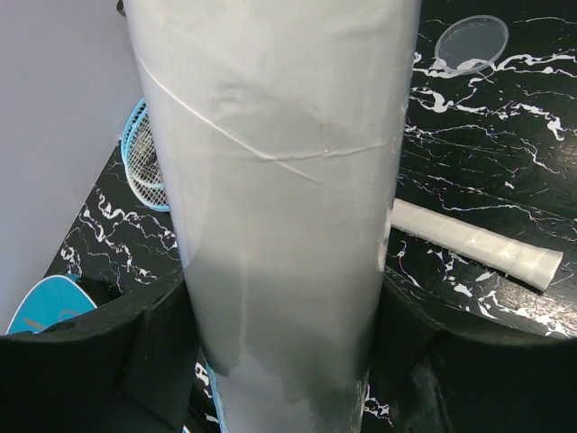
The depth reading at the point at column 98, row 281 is 54cm.
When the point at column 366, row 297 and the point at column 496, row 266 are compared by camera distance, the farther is the point at column 496, row 266.
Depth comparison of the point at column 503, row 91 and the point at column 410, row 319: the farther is the point at column 503, row 91.
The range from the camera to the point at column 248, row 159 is 7cm.
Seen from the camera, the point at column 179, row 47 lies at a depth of 6cm.
